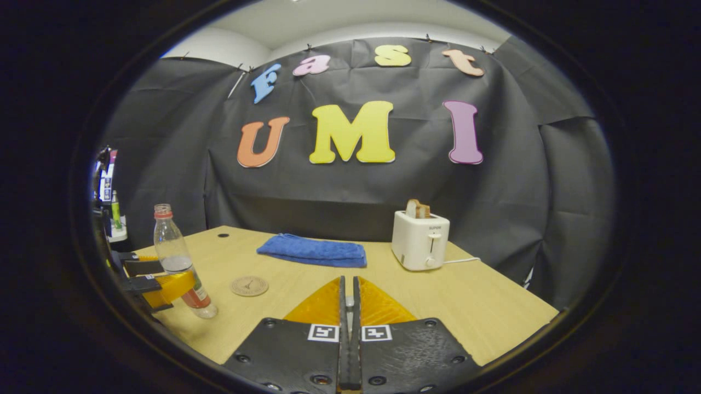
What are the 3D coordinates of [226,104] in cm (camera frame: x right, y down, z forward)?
(-91.7, -94.1, 87.8)

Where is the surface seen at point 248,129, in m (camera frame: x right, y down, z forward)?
(-0.594, -0.574, 0.852)

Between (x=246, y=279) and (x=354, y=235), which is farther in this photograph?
(x=354, y=235)

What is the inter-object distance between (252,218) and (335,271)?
2.178 feet

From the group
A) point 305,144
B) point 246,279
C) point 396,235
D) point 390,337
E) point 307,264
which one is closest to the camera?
point 390,337

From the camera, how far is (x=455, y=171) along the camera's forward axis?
0.591 metres

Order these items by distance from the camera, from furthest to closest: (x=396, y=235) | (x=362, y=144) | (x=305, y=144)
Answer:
(x=305, y=144)
(x=362, y=144)
(x=396, y=235)

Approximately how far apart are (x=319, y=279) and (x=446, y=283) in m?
0.321

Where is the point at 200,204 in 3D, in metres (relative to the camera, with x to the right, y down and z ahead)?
(-0.995, -0.070, 0.912)

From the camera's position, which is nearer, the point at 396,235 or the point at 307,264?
the point at 307,264

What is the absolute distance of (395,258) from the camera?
1.870ft

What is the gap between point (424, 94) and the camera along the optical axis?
571 mm

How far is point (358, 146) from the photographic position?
2.288 feet

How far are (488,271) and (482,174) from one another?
42.9 cm

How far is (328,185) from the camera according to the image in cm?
75.0

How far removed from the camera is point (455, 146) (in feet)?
1.829

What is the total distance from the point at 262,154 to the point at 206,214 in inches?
25.14

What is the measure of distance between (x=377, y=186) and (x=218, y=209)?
3.317ft

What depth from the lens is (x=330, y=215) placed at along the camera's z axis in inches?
30.27

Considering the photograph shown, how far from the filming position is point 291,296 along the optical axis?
0.322m

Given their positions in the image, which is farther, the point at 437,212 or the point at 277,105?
the point at 277,105

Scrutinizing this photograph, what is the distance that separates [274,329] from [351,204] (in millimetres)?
676

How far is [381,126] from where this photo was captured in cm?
65.2
